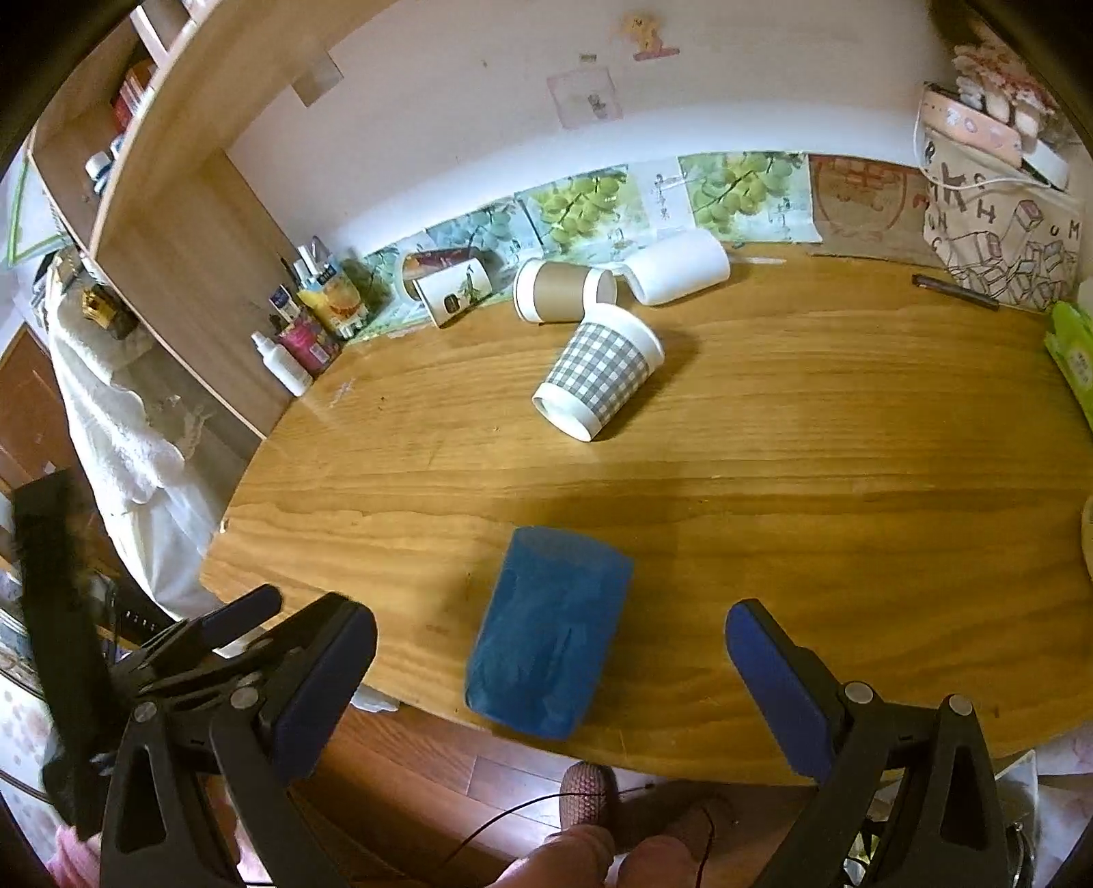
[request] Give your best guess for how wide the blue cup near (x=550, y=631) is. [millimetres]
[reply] 65mm
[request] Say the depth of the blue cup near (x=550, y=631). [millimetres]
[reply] 195mm
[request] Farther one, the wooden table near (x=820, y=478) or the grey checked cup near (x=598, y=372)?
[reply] the grey checked cup
